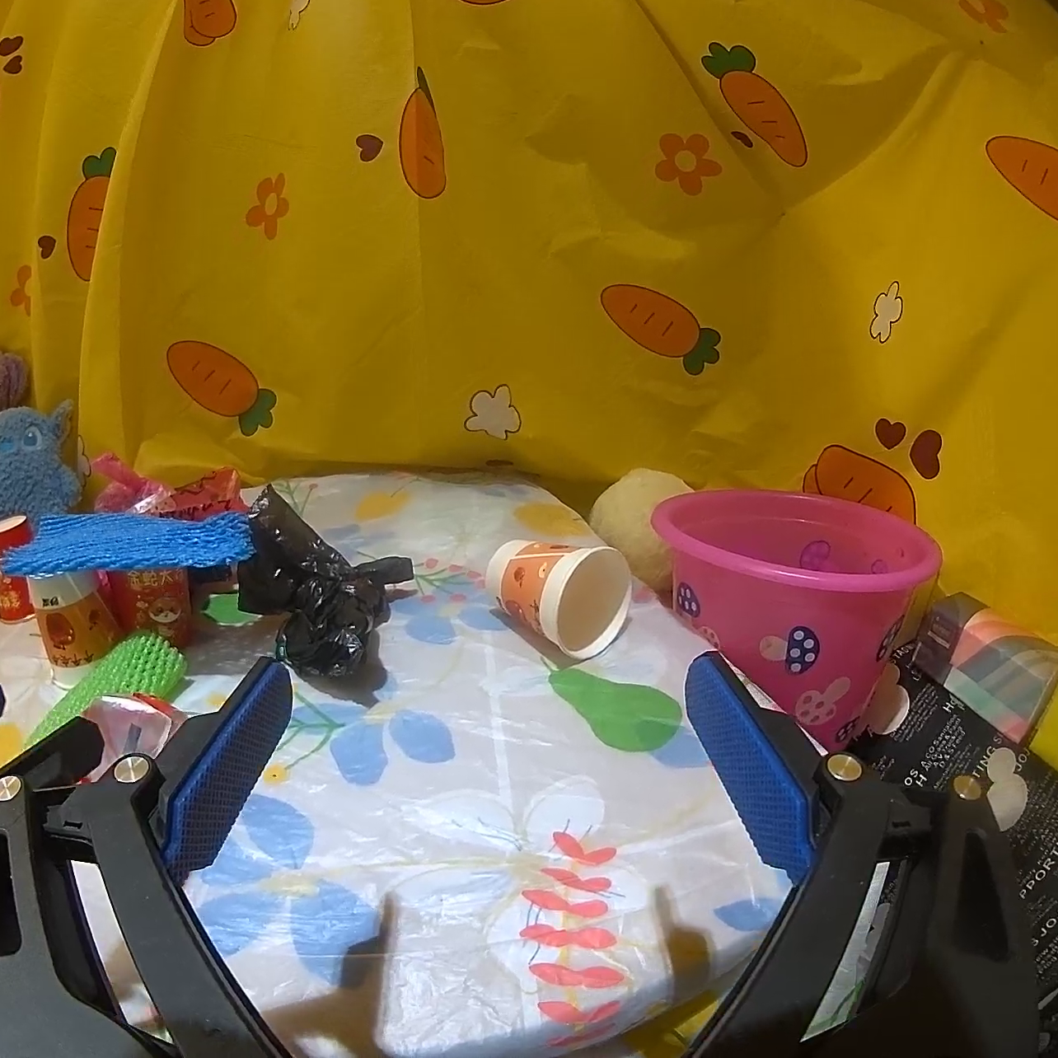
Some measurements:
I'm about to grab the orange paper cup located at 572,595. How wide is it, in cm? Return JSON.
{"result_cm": 6.1}
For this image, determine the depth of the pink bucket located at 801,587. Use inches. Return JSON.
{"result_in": 9.7}
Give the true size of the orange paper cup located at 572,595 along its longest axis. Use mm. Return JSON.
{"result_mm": 92}
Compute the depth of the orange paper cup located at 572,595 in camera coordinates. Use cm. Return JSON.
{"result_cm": 29.9}
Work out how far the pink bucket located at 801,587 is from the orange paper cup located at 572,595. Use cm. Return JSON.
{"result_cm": 13.7}
